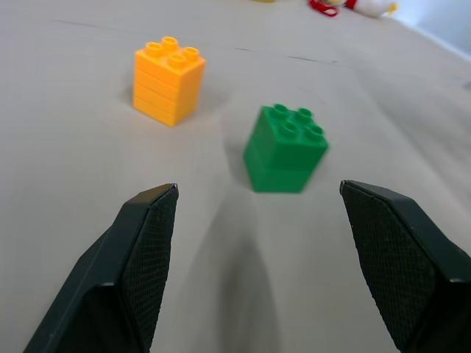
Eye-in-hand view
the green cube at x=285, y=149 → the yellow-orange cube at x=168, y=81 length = 78 millimetres.
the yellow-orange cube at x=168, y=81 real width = 40 millimetres.
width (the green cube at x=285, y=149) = 41 millimetres.
